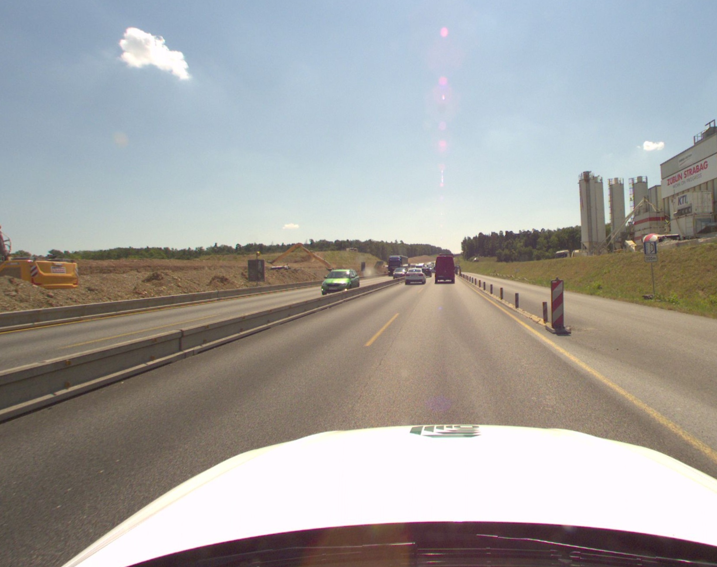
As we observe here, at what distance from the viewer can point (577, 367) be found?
231 inches

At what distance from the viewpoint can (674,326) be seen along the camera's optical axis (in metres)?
9.20

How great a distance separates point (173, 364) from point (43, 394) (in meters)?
2.18

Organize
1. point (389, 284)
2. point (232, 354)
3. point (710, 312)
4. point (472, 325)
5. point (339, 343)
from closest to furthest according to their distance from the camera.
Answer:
point (232, 354), point (339, 343), point (472, 325), point (710, 312), point (389, 284)

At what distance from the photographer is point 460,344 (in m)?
8.24

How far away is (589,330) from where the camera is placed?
906 cm

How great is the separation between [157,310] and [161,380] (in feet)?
43.9

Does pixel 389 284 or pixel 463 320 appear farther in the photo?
pixel 389 284

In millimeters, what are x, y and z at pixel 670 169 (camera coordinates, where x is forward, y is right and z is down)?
(58062, 49223, -17809)

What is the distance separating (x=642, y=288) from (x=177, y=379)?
2342cm

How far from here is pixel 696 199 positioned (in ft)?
148

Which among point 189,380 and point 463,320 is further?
point 463,320

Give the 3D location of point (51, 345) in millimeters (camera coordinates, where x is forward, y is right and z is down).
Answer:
(10876, -6529, 1301)

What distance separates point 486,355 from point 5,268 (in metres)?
26.9

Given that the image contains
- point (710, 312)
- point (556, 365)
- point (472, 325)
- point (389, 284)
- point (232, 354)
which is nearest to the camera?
point (556, 365)

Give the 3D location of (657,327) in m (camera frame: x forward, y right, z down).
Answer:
(9.19, 7.31, 1.10)

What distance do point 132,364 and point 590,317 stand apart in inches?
437

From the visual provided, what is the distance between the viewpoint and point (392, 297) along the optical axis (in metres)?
22.9

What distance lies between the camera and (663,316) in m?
11.1

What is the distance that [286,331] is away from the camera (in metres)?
11.0

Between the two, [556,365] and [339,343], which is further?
[339,343]

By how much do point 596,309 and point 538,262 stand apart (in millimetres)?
48517

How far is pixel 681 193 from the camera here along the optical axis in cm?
5523
